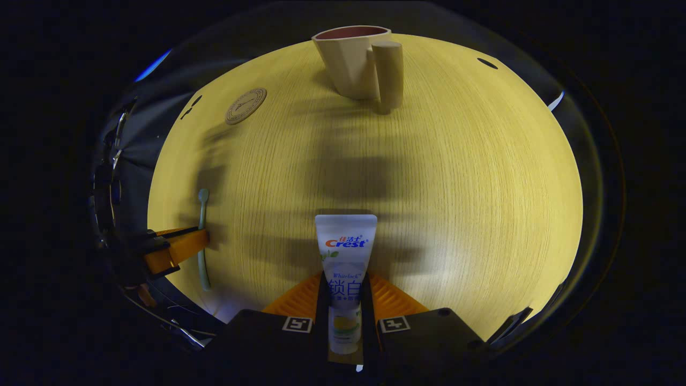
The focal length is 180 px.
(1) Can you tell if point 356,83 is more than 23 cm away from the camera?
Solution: no
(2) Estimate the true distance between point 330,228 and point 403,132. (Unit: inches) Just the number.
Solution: 4.8
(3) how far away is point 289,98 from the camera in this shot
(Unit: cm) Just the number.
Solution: 19.5
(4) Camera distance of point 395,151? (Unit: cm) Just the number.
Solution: 15.0
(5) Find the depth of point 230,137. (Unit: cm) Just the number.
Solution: 20.8
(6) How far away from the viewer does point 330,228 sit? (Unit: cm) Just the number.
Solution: 11.2
